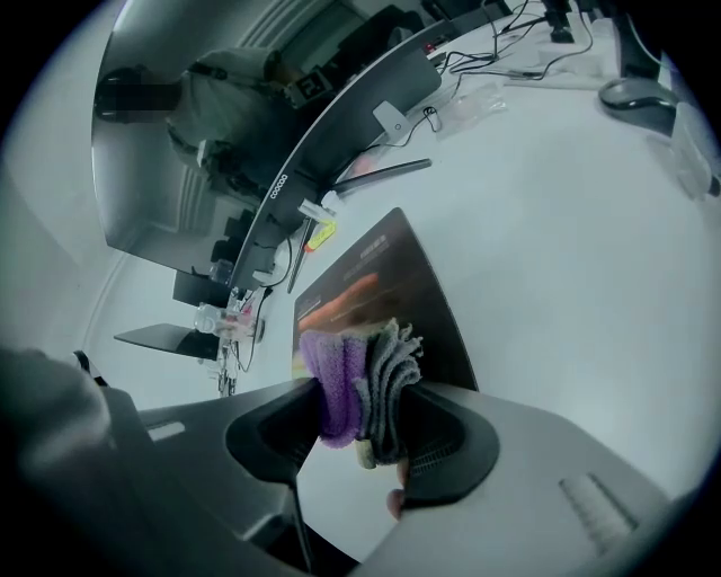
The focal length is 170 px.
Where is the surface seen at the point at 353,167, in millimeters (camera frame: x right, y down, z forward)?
(-13, -219, 261)

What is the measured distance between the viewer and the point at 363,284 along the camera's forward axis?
0.178 metres

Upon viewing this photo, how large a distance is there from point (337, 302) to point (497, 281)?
16.0 cm

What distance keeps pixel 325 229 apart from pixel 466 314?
0.260 m

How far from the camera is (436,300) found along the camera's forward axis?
0.118 m

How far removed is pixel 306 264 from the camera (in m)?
0.316

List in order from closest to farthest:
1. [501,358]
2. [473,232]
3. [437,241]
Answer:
[501,358] → [473,232] → [437,241]

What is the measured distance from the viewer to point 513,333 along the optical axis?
7.8 cm

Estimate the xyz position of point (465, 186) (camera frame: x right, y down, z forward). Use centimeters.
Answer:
(9.2, -9.3, 12.2)

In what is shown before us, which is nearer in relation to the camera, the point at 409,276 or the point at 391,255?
the point at 409,276

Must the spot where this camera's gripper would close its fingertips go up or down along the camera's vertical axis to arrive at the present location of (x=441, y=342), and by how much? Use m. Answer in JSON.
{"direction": "up", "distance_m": 0.019}

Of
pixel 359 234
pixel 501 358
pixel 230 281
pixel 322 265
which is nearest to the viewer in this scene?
pixel 501 358

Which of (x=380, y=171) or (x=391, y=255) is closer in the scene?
(x=391, y=255)

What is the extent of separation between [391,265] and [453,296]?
6.6cm

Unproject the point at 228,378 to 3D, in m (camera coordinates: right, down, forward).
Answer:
(-0.752, 0.489, 0.766)

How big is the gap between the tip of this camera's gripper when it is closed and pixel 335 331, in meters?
0.085

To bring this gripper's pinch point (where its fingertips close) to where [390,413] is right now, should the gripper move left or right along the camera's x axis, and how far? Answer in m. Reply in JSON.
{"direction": "right", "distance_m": 0.025}

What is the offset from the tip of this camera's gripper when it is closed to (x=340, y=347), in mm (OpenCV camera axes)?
(-5, -20, -10)

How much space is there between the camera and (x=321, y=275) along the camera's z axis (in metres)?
0.251

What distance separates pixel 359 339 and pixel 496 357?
83mm

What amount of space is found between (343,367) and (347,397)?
0.059ft

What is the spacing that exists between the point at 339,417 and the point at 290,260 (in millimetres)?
331

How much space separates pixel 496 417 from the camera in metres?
0.045

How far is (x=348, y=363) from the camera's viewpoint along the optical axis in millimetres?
95

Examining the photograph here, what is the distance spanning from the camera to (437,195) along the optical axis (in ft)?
0.465

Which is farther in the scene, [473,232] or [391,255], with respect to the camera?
[391,255]

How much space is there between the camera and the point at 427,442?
6.7 centimetres
